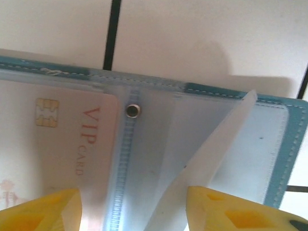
| wrist-cam fingertip alignment to the open card holder at (288,149) | right: 8.3cm, then up: 0.4cm |
| the white card at (44,149) offset from gripper (L/R) | left: 3.8cm |
| wrist cam up-down from the gripper axis to the white card at (44,149) | up: 1.8cm |
| tool tip to the white card at (44,149) along axis | 1.1cm |
